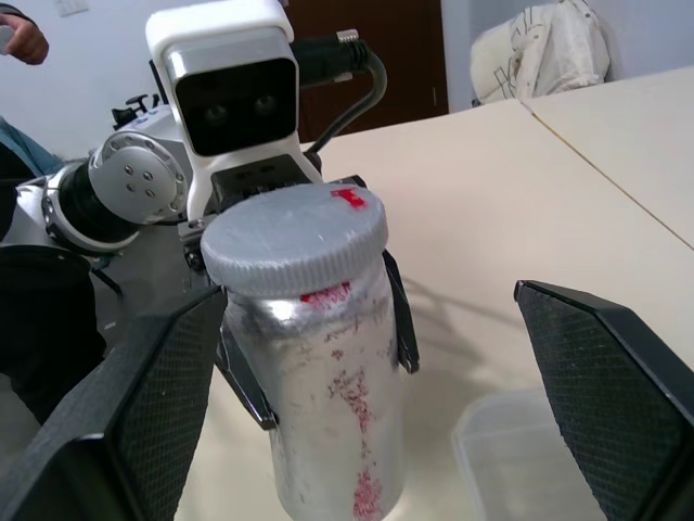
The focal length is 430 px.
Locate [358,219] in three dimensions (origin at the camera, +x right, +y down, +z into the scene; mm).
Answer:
(5, -10, 103)

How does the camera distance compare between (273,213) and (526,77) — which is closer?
(273,213)

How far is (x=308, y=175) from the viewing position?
0.580ft

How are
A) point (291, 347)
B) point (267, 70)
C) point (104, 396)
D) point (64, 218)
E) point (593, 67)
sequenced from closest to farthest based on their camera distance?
1. point (104, 396)
2. point (291, 347)
3. point (267, 70)
4. point (64, 218)
5. point (593, 67)

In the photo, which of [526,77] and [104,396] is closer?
[104,396]

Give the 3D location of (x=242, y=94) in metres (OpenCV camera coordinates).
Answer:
(-0.032, -0.054, 0.139)

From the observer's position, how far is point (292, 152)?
0.170 metres

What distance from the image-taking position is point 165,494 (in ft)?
0.223

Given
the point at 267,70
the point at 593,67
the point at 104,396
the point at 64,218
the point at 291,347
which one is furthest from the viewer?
the point at 593,67

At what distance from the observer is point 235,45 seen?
0.129 m

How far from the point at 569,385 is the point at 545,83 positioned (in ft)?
3.759

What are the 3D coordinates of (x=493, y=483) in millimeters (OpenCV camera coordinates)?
(74, 108, 204)

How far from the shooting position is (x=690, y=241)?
1.026ft

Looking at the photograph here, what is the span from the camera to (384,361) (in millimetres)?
114

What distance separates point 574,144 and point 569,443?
0.467 metres

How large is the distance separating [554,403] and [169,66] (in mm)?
135

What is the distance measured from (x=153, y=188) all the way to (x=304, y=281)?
7.67 inches

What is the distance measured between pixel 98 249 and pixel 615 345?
32.1 cm

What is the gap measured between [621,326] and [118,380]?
7.9 centimetres

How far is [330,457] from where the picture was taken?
4.65 inches

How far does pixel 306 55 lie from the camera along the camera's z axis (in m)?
0.147

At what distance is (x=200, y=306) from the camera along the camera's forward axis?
8.3 cm

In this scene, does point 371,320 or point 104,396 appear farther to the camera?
point 371,320
